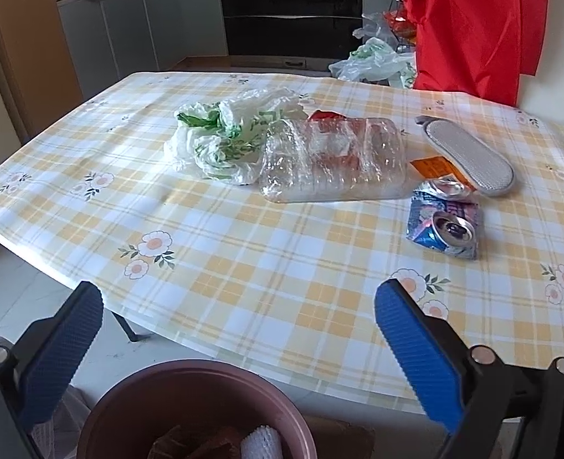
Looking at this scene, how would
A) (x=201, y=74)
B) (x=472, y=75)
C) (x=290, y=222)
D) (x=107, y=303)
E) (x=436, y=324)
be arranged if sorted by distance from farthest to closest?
(x=201, y=74), (x=472, y=75), (x=290, y=222), (x=107, y=303), (x=436, y=324)

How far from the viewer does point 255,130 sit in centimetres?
42.9

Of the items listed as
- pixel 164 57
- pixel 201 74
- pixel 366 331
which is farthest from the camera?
pixel 164 57

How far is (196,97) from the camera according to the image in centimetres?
63.8

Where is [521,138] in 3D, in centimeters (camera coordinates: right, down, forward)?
(44.5, -14.7, 49.6)

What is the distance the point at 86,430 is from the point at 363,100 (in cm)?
67.3

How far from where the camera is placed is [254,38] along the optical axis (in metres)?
1.97

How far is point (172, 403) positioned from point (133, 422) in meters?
0.06

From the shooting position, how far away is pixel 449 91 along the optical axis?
60.9cm

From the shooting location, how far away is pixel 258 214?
38.9cm

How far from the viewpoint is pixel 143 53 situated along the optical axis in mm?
1688

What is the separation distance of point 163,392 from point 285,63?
6.900ft

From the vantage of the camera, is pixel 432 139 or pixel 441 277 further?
pixel 432 139

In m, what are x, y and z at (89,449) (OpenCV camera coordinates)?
(-0.205, 0.262, 0.283)

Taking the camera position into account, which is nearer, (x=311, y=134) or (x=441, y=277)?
(x=441, y=277)

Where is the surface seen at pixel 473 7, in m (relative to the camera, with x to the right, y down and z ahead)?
(0.370, -0.383, 0.453)

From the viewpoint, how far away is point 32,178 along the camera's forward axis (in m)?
0.46

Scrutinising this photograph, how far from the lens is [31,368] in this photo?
0.06m

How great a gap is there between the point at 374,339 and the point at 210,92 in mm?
575

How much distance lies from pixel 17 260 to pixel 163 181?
964 mm

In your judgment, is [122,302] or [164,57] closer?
[122,302]

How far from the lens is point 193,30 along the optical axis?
6.524 feet

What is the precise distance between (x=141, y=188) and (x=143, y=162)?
7.0cm
